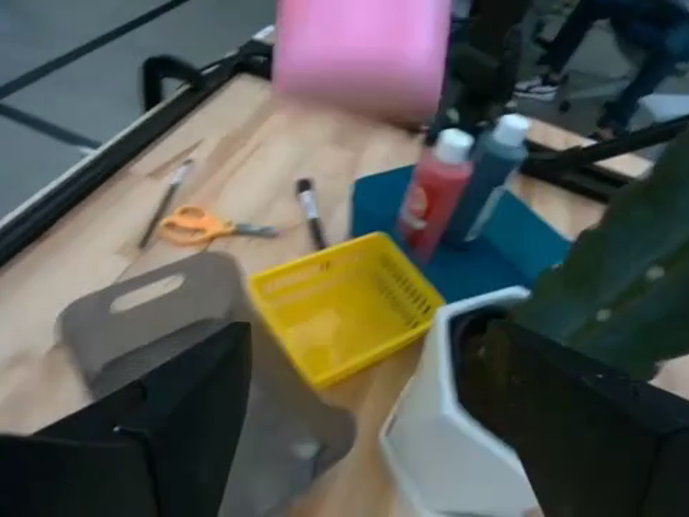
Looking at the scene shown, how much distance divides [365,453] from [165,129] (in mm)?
471

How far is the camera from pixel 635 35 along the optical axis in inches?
96.25

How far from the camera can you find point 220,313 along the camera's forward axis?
0.43m

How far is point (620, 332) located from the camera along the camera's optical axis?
0.21 m

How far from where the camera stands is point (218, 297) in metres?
0.41

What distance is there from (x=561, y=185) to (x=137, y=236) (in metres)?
0.60

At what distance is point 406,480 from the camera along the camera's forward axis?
13.79 inches

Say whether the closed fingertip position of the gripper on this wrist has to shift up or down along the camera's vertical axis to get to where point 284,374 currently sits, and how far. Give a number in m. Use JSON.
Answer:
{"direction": "down", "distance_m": 0.074}

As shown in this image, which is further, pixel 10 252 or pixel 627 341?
pixel 10 252

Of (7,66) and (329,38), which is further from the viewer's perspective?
(7,66)

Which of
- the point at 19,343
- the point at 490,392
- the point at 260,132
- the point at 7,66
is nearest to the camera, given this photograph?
the point at 490,392

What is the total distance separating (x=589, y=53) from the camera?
337.1cm

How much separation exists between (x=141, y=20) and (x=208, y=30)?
1.265ft

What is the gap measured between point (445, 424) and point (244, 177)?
409 mm

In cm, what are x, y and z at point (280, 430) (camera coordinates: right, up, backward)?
(-5.2, -14.0, -37.7)

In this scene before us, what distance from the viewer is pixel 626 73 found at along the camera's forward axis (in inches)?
123.88

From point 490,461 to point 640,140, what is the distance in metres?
0.55

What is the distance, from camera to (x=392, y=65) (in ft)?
0.38

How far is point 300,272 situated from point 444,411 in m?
0.21

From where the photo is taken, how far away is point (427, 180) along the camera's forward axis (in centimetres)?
43.5

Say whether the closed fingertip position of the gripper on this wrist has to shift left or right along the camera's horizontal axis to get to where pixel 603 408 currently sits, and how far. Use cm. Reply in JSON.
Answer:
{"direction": "right", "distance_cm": 3.1}

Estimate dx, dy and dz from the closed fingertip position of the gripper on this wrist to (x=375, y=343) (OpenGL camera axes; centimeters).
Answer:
(2.2, -6.2, -33.8)

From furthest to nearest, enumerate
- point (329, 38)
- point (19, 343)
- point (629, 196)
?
point (19, 343)
point (629, 196)
point (329, 38)

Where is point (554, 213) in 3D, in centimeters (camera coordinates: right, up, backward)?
(29.6, 6.4, -66.1)

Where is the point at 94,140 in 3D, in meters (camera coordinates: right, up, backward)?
(-1.045, 0.494, -1.907)

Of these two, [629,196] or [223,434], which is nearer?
[223,434]

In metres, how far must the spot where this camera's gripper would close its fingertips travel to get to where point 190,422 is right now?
0.05
